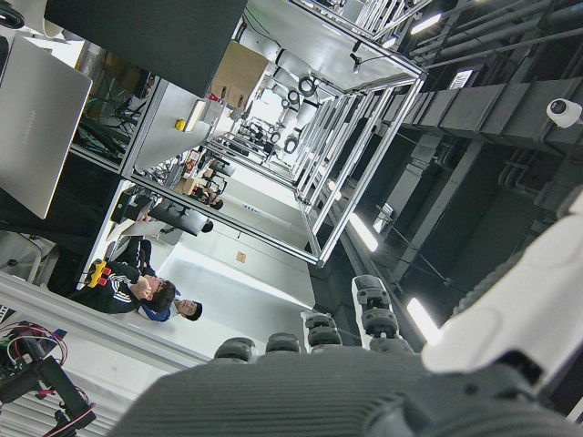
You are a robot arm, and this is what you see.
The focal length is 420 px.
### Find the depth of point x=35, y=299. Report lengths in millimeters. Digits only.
684

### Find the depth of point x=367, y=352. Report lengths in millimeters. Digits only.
131

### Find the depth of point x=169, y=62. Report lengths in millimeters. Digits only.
734

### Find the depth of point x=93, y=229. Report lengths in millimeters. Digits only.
2452

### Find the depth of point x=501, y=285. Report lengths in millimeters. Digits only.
130

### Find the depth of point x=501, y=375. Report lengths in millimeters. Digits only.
106

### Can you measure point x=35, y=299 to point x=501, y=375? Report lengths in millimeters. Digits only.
750

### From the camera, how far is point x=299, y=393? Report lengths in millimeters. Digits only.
116

